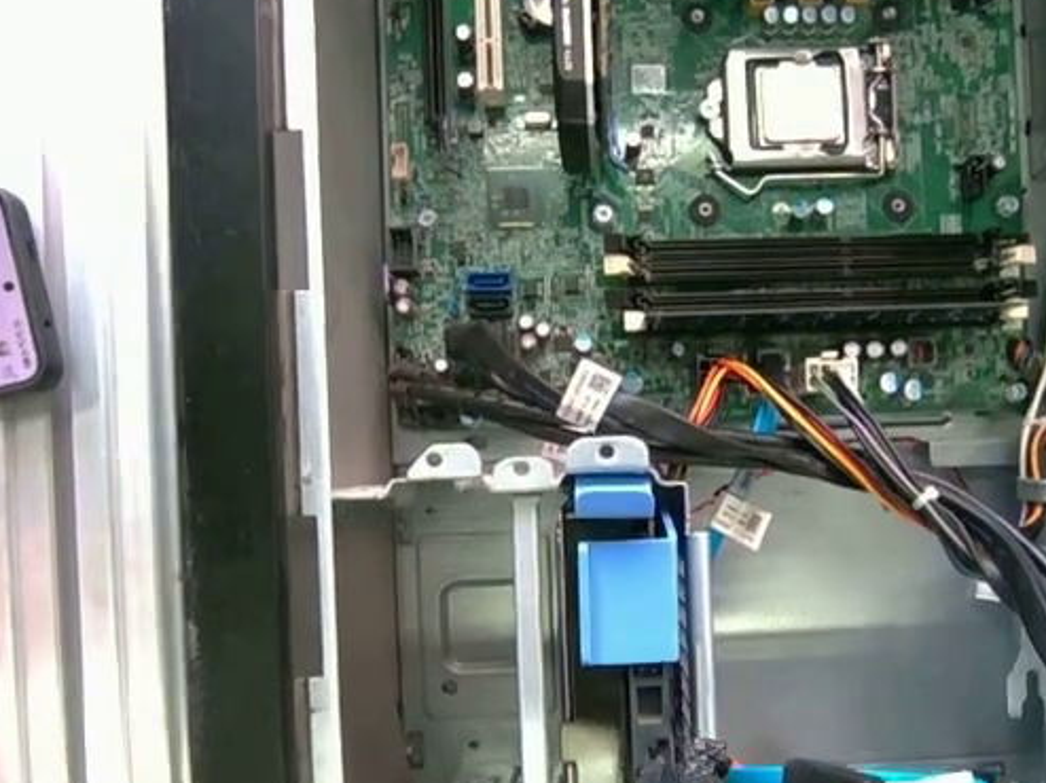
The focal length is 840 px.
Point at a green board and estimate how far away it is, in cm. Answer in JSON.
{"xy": [483, 204], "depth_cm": 31.6}
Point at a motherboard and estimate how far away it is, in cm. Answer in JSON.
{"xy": [672, 161], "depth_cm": 31.9}
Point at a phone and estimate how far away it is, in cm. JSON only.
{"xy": [3, 333], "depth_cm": 31.3}
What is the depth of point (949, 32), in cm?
32.4
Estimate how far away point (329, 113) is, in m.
0.24
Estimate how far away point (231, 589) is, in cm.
15.6
